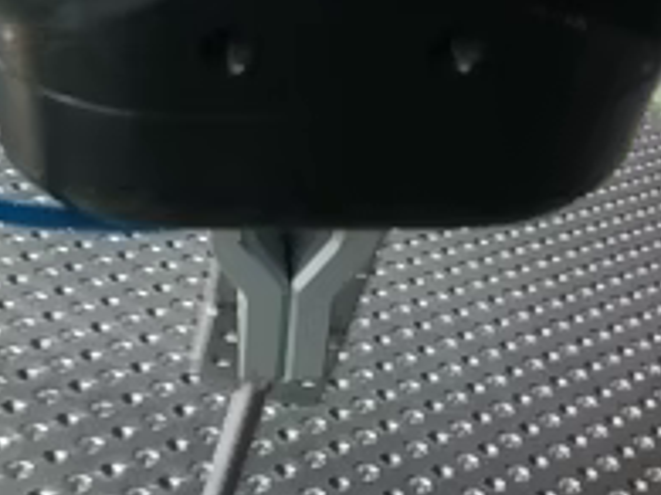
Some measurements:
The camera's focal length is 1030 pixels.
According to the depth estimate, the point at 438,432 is 0.412 m from the camera.
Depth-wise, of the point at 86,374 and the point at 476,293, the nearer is the point at 86,374.
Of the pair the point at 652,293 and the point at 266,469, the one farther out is the point at 652,293.
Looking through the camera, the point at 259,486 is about 0.360 m away.
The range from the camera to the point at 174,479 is 0.346 m.
